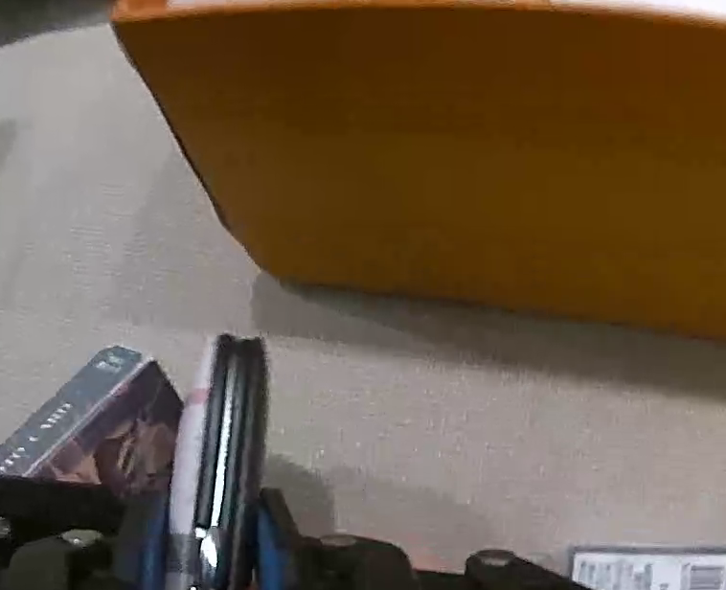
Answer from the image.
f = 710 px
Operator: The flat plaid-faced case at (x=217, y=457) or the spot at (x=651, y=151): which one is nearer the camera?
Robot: the flat plaid-faced case at (x=217, y=457)
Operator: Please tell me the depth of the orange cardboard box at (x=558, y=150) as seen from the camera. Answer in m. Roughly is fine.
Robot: approx. 0.17 m
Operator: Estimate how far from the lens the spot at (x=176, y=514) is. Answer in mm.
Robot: approx. 118 mm
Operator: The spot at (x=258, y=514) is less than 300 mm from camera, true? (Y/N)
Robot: Y
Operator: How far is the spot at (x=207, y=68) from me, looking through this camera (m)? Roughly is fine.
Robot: approx. 0.17 m
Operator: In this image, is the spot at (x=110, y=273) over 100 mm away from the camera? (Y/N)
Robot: Y
